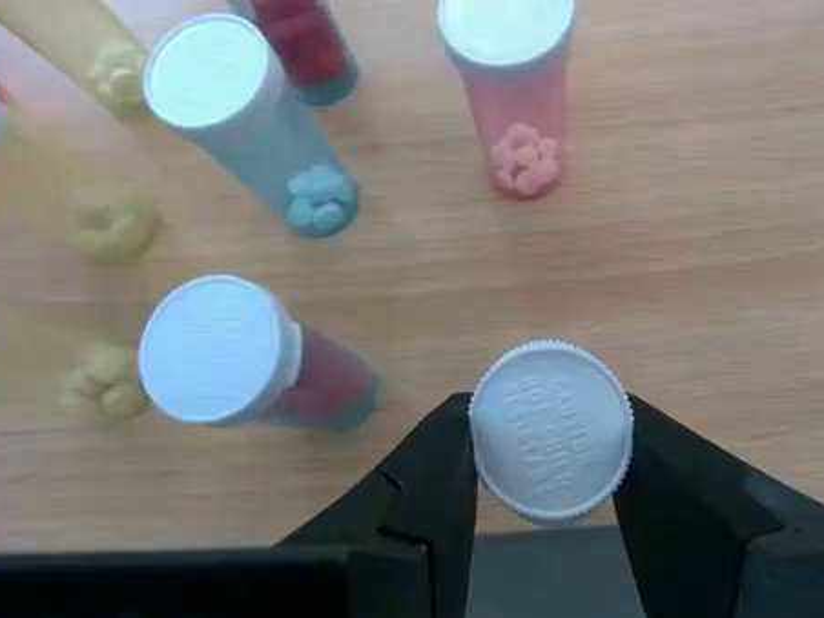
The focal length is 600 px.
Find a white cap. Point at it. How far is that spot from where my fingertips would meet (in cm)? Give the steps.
Where the fingertips would meet: pixel (558, 428), depth ~ 10.9 cm
White cap: pixel (549, 400), depth ~ 9.5 cm
Forward = object depth - fingertip depth = 9.5 - 10.9 = -1.4 cm
Right of the fingertips ~ -0.3 cm
Down from the fingertips ~ -0.7 cm
Total distance = sqrt(forward**2 + right**2 + down**2) = sqrt((-1.4)**2 + (-0.3)**2 + (-0.7)**2) = 1.6 cm
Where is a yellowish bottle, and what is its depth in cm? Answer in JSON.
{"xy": [11, 174], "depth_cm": 13.4}
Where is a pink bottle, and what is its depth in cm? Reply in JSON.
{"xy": [509, 37], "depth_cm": 11.1}
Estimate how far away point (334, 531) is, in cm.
6.2
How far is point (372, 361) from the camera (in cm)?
16.6
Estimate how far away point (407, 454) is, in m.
0.08
